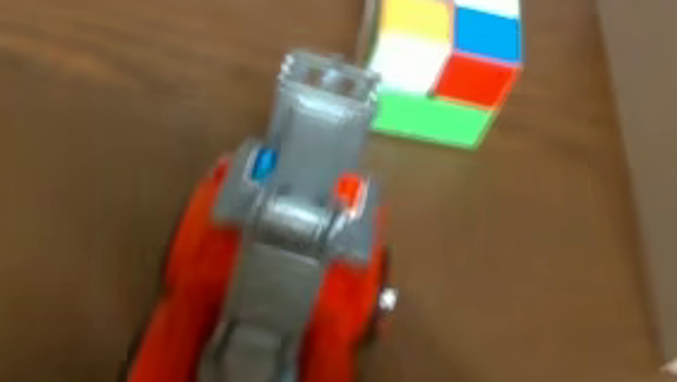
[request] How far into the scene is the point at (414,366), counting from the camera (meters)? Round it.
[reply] roughly 0.25 m
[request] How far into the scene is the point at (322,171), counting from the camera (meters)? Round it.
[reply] roughly 0.17 m
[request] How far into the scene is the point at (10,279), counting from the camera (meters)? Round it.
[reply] roughly 0.23 m
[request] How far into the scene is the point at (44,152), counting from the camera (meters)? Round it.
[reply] roughly 0.26 m
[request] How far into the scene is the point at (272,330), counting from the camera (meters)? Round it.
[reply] roughly 0.17 m
